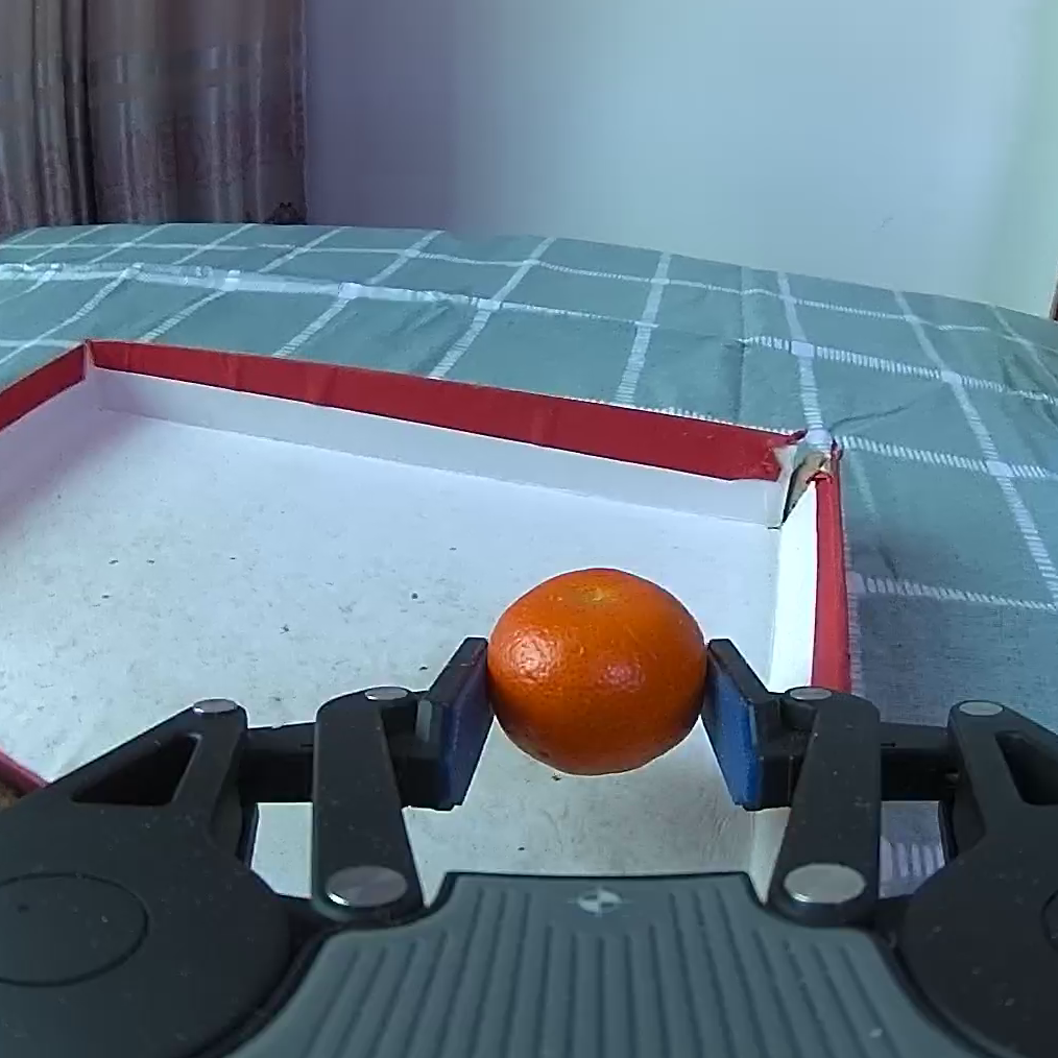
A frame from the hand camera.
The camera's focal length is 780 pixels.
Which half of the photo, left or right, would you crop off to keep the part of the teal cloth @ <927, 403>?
Left.

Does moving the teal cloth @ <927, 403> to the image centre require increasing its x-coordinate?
No.

